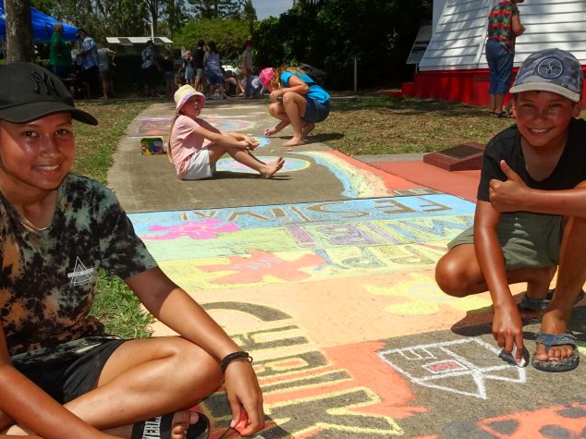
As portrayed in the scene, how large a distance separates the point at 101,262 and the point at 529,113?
6.21 ft

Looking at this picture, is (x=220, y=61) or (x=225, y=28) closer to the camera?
(x=220, y=61)

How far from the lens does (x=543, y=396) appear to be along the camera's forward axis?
245 centimetres

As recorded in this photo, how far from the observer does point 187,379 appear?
2059mm

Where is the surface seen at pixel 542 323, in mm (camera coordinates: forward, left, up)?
(2896, -1154, -487)

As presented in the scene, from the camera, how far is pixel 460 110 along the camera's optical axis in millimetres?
12690

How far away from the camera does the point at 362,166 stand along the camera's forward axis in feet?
24.1

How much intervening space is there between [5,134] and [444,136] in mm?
8126

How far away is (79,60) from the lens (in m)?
19.4

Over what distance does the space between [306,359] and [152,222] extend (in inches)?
105

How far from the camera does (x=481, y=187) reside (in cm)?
297

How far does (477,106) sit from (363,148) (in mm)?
5841

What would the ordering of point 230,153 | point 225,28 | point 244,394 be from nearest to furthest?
1. point 244,394
2. point 230,153
3. point 225,28

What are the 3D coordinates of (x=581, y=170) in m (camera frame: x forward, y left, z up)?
(2.87, -1.29, 0.21)

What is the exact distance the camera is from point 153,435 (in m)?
2.06

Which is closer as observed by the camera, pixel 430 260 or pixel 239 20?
pixel 430 260

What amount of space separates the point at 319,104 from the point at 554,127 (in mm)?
6321

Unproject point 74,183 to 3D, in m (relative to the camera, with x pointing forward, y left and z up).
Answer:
(2.20, 0.77, 0.13)

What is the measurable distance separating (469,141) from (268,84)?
3.19 meters

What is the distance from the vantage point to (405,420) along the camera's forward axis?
2289 mm

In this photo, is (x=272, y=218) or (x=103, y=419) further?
(x=272, y=218)

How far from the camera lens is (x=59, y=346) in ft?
7.22

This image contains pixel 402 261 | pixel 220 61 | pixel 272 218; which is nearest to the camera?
pixel 402 261
